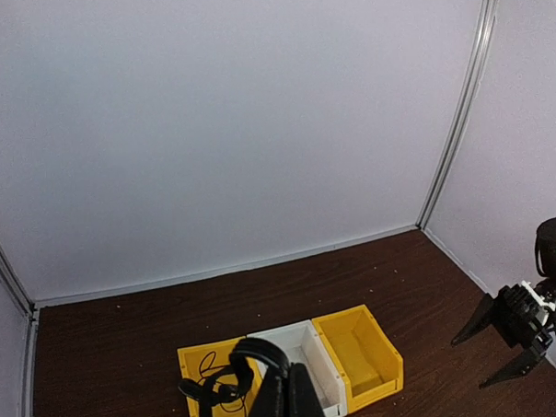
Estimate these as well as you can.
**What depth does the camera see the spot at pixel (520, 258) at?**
Approximately 0.66m.

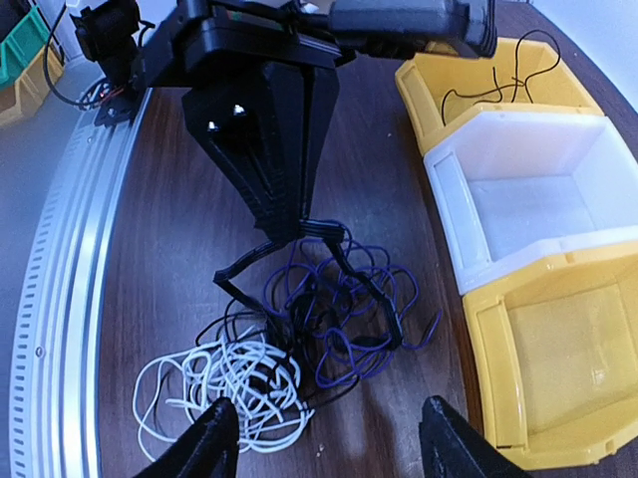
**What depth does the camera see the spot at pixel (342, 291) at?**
Approximately 0.24m.

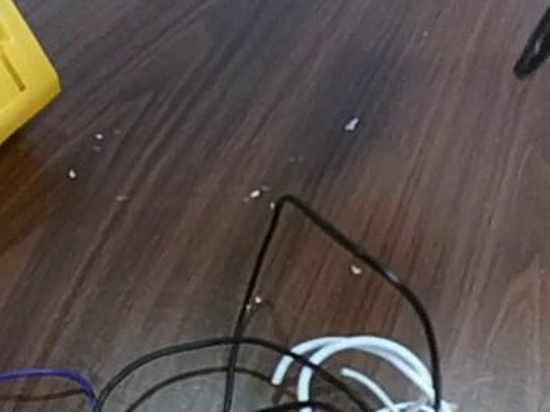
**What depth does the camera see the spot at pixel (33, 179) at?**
Approximately 0.20m.

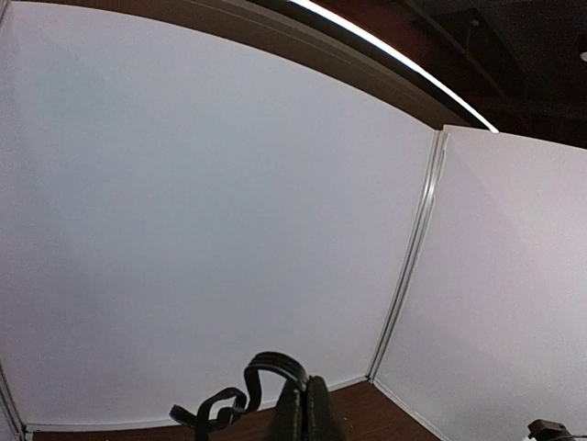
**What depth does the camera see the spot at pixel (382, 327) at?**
Approximately 1.06m.

